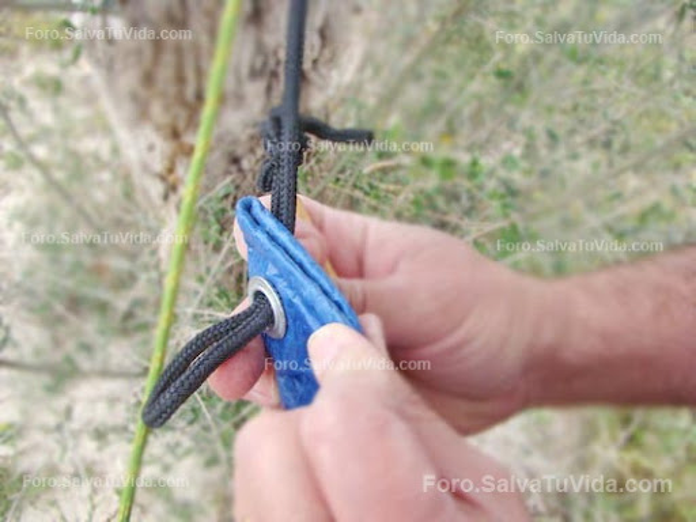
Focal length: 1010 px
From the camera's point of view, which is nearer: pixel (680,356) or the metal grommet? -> metal grommet
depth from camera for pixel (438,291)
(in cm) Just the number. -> 42.8
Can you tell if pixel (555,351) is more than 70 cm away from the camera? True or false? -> False.
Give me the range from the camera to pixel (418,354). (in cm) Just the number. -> 43.4
